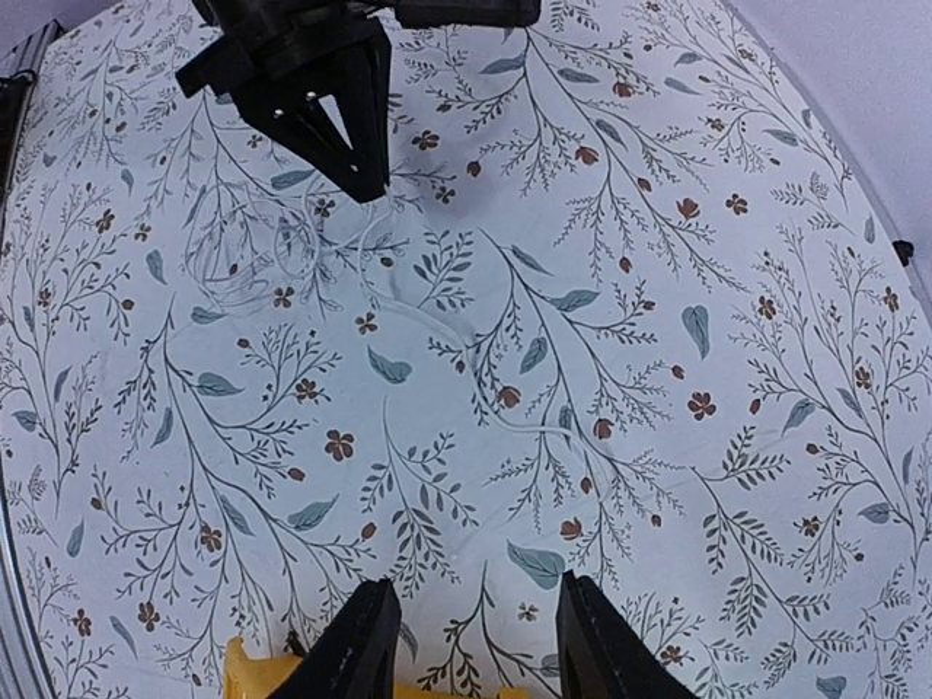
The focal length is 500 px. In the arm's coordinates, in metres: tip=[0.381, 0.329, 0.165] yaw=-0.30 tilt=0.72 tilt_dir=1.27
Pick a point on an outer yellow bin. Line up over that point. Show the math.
Outer yellow bin: at (251, 677)
Going straight down, the gripper lands at: (474, 533)
Error right in the image ≈ -0.100 m
Error up in the image ≈ -0.068 m
Image right, in the arm's axes = (cos(yaw), sin(yaw)) = (cos(-0.30), sin(-0.30)) = (0.955, -0.296)
Image up, in the arm's axes = (-sin(yaw), cos(yaw)) = (0.296, 0.955)
Move = error right × image right + error up × image up = -0.100 × (0.955, -0.296) + (-0.068) × (0.296, 0.955) = (-0.116, -0.035) m
Target = tip + move = (0.381, 0.329) + (-0.116, -0.035) = (0.265, 0.294) m
Length of the move = √((-0.116)² + (-0.035)²) = 0.121 m
Already lined up (within 0.02 m)? 0.121 ≥ 0.02, so no
